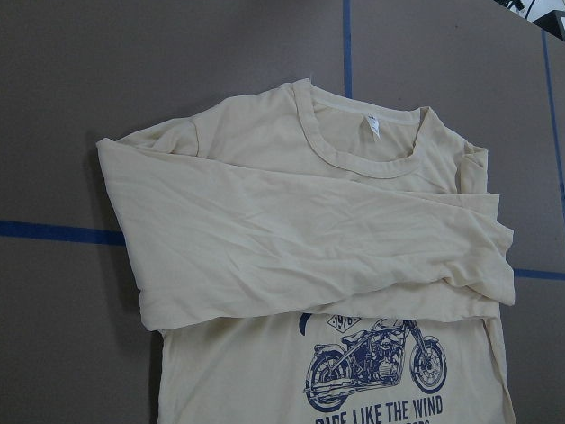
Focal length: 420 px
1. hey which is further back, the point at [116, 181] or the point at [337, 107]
the point at [337, 107]
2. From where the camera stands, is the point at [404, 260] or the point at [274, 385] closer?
the point at [274, 385]
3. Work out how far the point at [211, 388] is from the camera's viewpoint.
around 30.9 centimetres
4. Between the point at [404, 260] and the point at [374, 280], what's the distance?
around 5.4 centimetres
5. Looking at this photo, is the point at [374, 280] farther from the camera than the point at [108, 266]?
yes
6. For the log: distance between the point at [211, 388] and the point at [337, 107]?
around 28.5 centimetres
